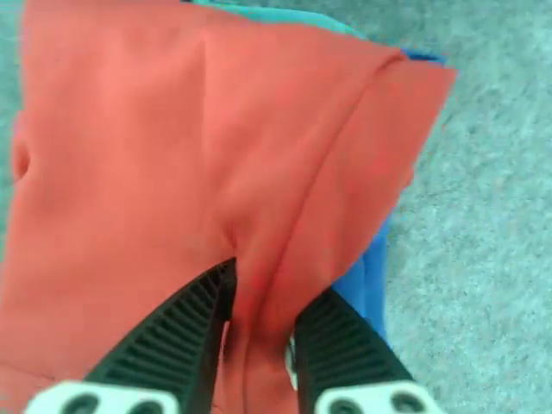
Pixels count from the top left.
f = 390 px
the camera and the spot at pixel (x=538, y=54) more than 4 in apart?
yes

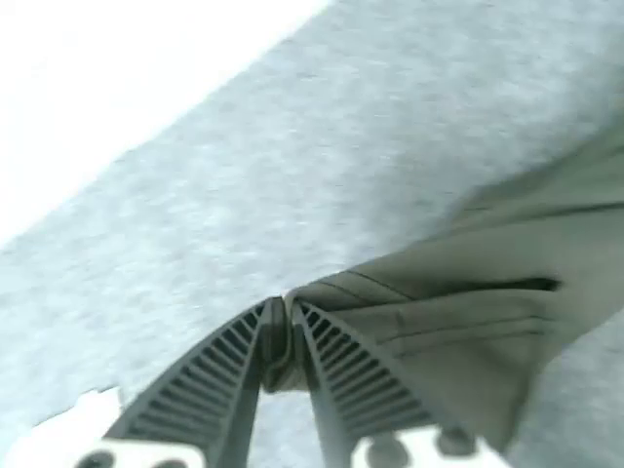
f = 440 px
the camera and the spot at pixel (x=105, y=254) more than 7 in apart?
yes

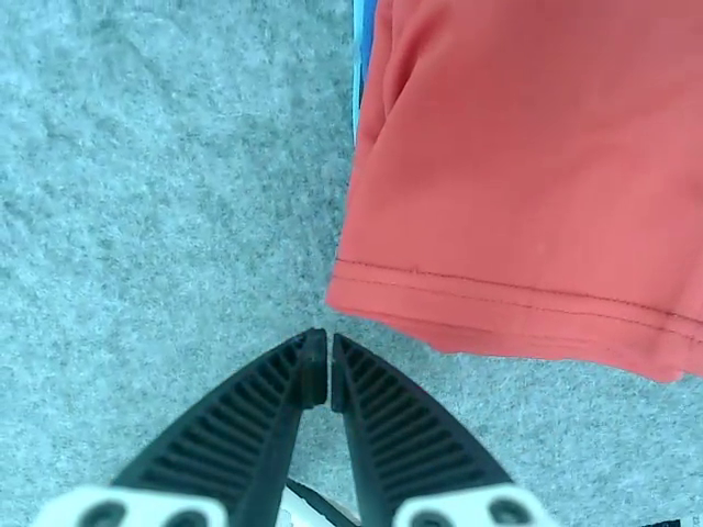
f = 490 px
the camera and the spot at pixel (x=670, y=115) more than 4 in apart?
yes

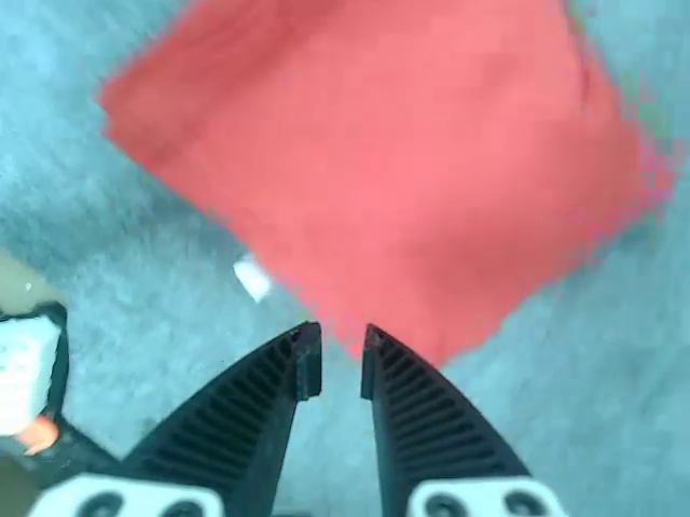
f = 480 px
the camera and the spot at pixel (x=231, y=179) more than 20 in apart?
no

